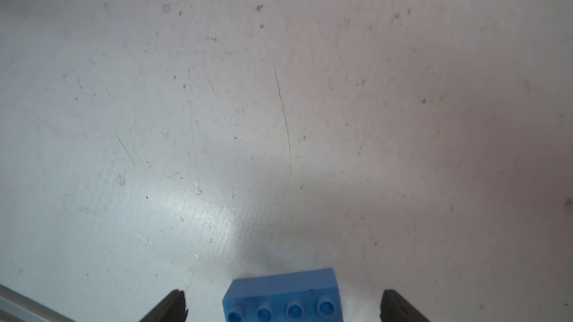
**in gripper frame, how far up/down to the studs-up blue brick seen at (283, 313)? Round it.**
Shift 2 cm down.

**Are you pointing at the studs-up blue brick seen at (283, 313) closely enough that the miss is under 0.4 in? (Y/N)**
N.

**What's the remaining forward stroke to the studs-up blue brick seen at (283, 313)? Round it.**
Close to 1 cm.

